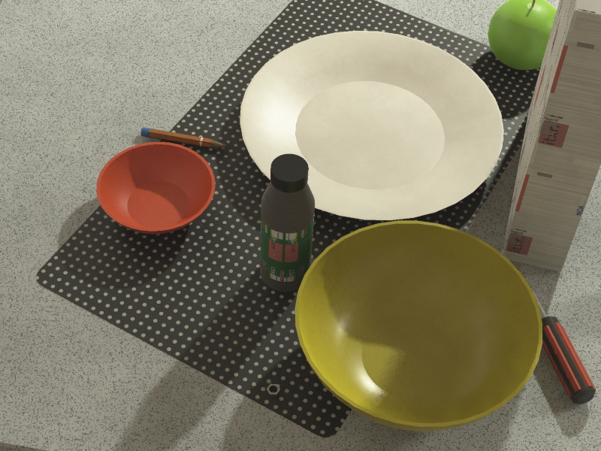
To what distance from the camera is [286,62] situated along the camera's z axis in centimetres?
111.5

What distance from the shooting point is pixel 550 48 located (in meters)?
0.97

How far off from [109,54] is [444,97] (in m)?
0.35

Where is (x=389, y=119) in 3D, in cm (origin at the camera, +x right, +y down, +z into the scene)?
(8.8, -10.5, 109.2)

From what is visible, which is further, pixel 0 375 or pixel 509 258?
pixel 509 258

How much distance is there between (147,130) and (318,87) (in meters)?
0.18

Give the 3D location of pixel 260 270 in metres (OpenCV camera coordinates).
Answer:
(-0.035, 0.039, 0.970)

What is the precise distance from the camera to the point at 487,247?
919mm

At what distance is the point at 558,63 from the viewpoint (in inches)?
31.86

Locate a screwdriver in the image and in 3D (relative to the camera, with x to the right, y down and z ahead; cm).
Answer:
(565, 359), at (21.7, 11.0, 90.2)

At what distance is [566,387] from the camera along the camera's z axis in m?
0.90

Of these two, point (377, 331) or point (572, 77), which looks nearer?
point (572, 77)

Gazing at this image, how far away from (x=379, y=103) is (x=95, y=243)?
32.1cm

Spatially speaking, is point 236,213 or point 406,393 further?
point 236,213

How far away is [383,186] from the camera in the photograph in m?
1.04

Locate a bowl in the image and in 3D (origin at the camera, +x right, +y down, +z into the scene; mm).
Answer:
[418,325], at (101, 85, 938)

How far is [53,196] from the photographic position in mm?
1019

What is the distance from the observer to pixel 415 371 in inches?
35.79

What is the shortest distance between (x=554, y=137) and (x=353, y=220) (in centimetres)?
22.2
